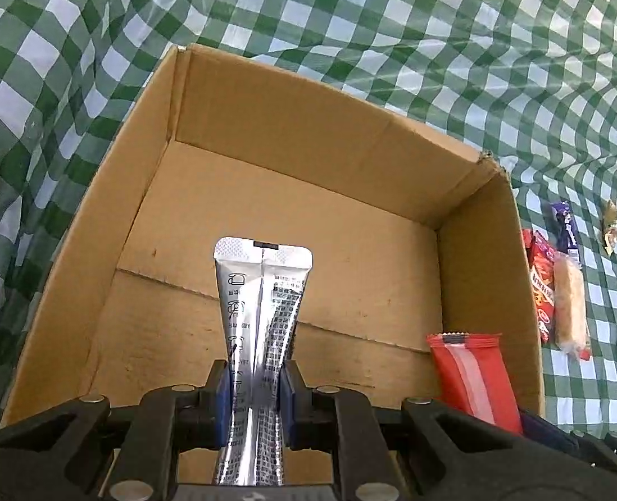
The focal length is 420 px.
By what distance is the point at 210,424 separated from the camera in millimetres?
92

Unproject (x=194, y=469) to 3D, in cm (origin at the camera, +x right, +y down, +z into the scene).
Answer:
(-6.6, 13.3, 22.1)

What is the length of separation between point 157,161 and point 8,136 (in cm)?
12.6

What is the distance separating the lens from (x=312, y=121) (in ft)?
1.046

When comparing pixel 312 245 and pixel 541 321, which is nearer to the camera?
pixel 312 245

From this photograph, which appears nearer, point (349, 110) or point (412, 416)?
point (412, 416)

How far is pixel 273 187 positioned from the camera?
359mm

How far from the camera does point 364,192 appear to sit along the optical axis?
0.378m

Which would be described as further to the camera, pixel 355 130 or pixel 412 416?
pixel 355 130

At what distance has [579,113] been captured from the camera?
1.843 ft

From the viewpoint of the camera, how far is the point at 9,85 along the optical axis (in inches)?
8.29

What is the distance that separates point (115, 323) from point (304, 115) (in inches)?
8.18

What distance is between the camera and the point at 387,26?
49.8 centimetres

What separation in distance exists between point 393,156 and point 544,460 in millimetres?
299

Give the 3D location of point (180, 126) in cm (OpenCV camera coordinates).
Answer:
(-10.6, -10.6, 33.0)

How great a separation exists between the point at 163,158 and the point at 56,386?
0.698 feet

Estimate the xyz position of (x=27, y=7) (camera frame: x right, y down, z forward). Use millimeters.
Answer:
(-207, -193, 225)

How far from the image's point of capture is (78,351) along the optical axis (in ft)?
0.705

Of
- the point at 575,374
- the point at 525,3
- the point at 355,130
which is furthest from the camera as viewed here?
the point at 525,3

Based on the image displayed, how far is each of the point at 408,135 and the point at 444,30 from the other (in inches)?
11.88

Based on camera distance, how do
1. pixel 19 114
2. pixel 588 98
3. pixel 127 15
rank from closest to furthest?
pixel 19 114 < pixel 127 15 < pixel 588 98

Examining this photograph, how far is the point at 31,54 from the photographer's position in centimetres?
22.9

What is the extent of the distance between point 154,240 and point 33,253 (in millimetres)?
100
